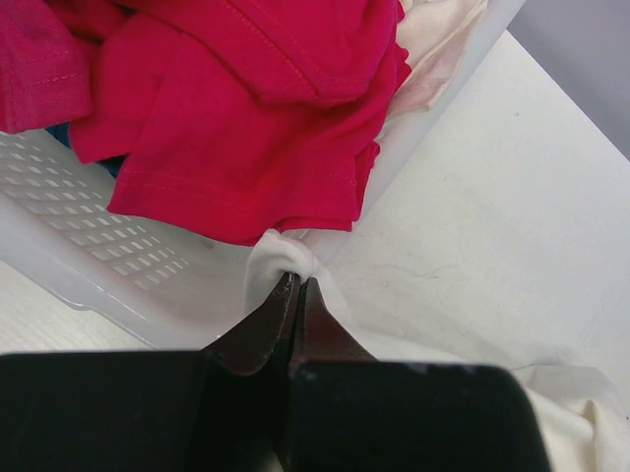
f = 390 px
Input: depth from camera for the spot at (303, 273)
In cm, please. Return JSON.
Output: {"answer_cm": 14.4}
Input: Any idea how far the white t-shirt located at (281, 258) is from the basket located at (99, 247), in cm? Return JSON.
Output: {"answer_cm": 7.7}
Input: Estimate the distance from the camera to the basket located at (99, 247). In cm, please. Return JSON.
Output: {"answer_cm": 15.9}
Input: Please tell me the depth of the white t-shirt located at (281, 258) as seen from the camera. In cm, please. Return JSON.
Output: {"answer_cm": 14.9}
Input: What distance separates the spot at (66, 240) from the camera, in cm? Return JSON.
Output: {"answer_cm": 14.5}
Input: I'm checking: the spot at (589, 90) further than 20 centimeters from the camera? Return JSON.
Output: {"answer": true}
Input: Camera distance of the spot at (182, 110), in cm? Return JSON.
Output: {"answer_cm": 14.7}
